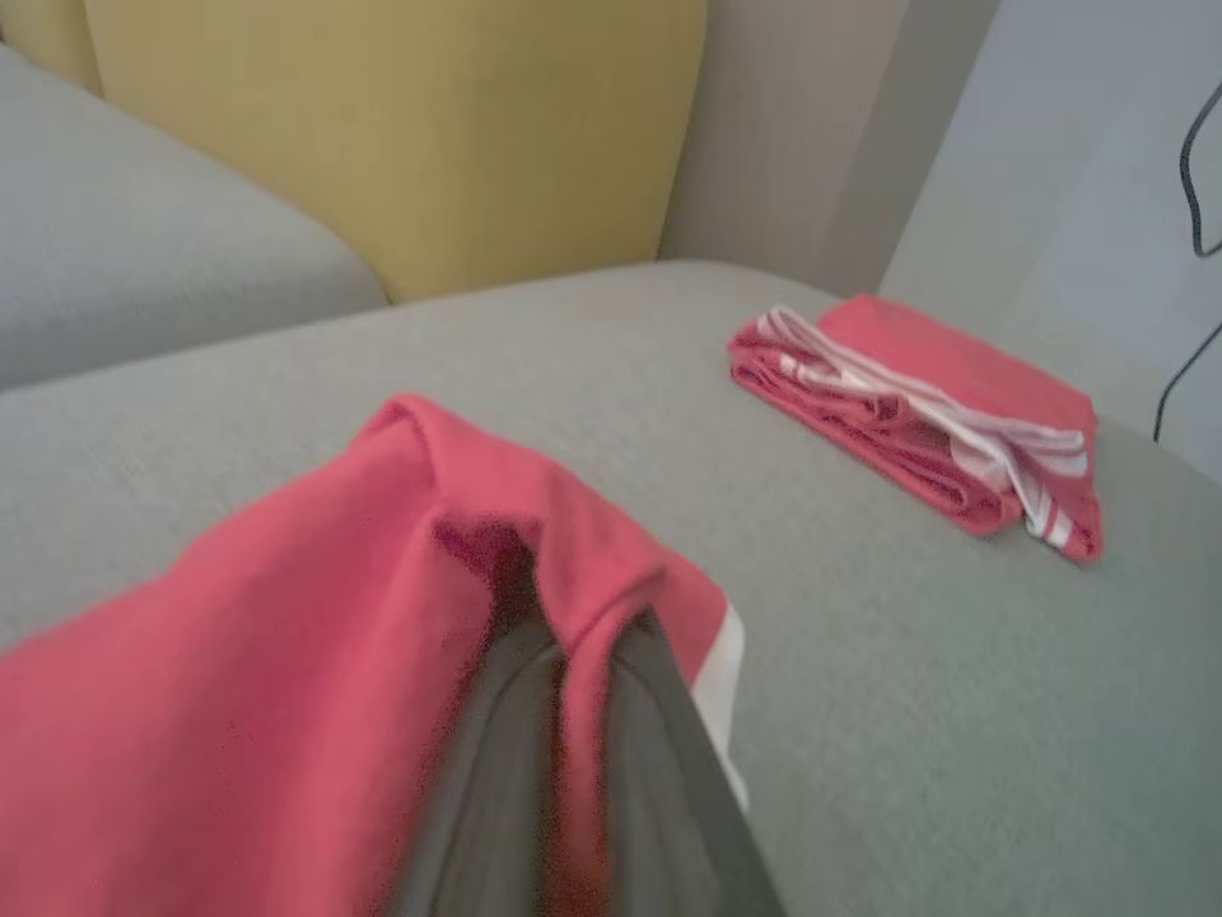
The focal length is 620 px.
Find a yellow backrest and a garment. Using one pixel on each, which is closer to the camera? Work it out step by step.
Yellow backrest: at (461, 125), depth ≈ 50.4 cm
Garment: at (936, 409), depth ≈ 30.6 cm
Comparison: 30.6 < 50.4
Closer to the camera: garment
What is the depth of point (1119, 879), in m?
0.17
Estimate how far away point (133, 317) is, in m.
0.43
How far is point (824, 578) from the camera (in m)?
0.23
